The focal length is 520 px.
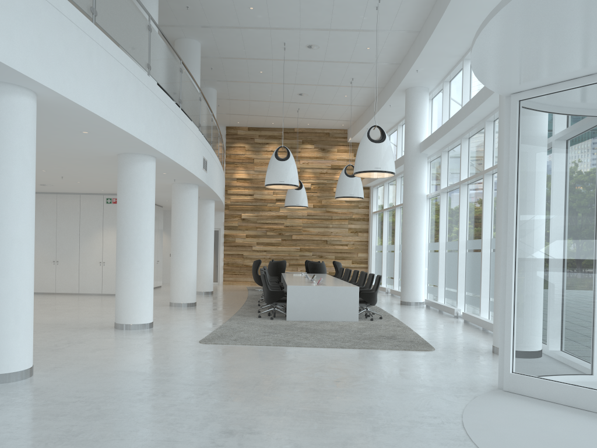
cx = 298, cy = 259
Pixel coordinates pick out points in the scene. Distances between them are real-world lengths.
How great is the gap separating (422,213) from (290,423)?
1122cm

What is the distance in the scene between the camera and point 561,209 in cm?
504

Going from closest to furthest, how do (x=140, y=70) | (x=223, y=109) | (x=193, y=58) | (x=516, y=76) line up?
(x=516, y=76) < (x=140, y=70) < (x=193, y=58) < (x=223, y=109)

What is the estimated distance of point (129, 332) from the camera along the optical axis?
8.85 m

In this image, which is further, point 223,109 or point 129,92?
point 223,109

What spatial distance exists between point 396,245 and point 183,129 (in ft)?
33.8

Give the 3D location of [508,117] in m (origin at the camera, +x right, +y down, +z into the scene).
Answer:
(2.23, -1.51, 5.50)

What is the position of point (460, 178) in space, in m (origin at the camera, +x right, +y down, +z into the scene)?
(3.84, -1.92, 12.24)

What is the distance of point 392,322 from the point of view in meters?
10.7

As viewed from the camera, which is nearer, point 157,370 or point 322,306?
point 157,370

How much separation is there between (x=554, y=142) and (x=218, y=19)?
908cm

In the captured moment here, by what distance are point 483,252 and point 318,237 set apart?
38.3 ft

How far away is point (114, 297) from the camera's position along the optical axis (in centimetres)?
1527

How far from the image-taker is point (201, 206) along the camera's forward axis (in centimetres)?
1671

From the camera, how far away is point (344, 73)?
15.1m

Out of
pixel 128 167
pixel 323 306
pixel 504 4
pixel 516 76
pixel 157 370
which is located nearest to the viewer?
pixel 504 4

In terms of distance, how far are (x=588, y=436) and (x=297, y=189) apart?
1535 centimetres

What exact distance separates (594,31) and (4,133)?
214 inches

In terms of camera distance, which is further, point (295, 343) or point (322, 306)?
point (322, 306)

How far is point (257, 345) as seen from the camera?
25.7 feet

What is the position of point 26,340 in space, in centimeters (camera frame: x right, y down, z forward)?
(-292, 86, 555)

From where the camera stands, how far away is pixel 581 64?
4554 mm

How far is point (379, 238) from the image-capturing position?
21241 millimetres
